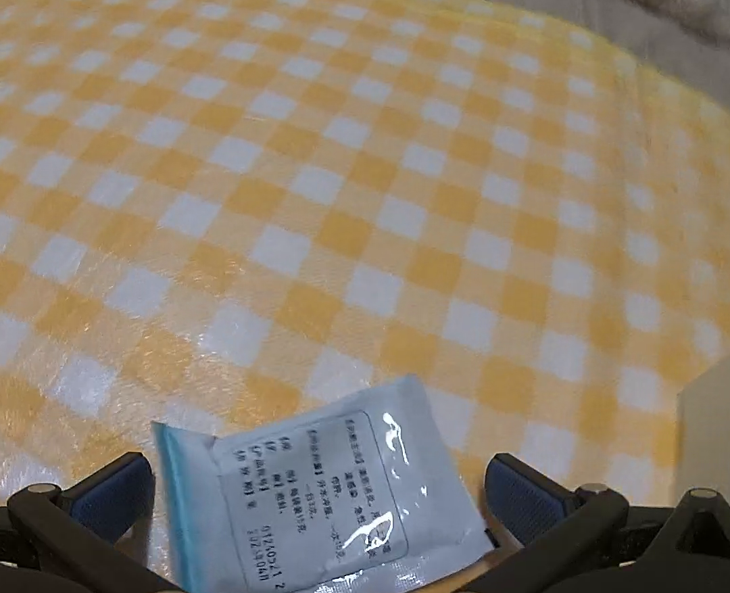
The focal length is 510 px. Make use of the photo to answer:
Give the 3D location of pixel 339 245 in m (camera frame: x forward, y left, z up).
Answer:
(0.198, 0.010, 0.020)

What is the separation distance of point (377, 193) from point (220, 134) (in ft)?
0.255

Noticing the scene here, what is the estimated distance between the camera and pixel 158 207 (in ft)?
0.630

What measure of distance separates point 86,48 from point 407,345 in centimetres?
25.3

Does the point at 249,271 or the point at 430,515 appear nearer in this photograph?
the point at 430,515

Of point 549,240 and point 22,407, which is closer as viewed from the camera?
point 22,407

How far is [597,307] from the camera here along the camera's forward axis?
201 millimetres

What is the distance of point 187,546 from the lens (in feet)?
0.413

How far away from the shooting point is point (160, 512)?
0.132m

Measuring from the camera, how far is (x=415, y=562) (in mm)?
137

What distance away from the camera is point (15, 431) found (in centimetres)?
13.2

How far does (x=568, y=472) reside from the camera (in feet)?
0.529

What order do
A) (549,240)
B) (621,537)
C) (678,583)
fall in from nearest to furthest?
(678,583) → (621,537) → (549,240)

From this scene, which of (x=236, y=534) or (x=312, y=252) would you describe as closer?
(x=236, y=534)

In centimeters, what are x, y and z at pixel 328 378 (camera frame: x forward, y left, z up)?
(16.9, 1.2, -2.8)

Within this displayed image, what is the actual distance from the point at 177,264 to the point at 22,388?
0.074 m

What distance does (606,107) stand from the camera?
27.9 cm

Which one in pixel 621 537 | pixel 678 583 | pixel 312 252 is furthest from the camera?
pixel 312 252

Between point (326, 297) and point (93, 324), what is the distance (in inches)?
3.37

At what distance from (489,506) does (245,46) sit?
26.2 centimetres

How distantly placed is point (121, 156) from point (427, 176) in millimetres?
140

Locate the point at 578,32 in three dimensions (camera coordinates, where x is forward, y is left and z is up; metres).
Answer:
(0.324, -0.167, 0.204)

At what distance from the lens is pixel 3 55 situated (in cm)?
23.2
